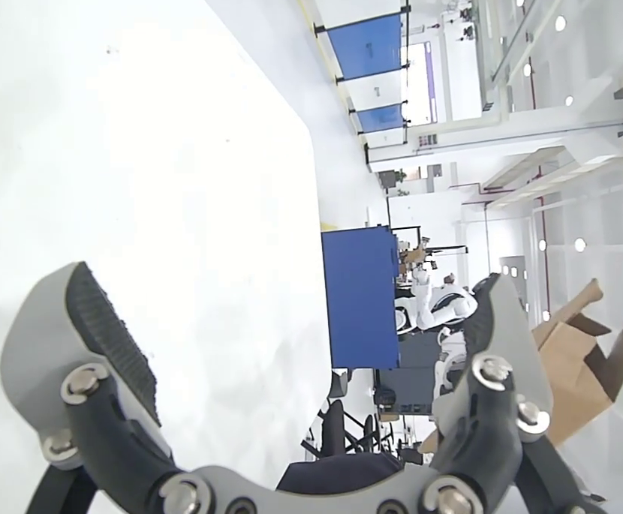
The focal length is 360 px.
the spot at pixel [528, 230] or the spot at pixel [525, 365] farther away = spot at pixel [528, 230]
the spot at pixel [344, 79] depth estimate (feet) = 17.4
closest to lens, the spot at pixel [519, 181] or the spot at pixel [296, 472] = spot at pixel [296, 472]
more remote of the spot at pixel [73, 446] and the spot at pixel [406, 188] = spot at pixel [406, 188]
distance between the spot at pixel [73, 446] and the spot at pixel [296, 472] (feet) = 4.2
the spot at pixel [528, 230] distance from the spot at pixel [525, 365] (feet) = 26.2
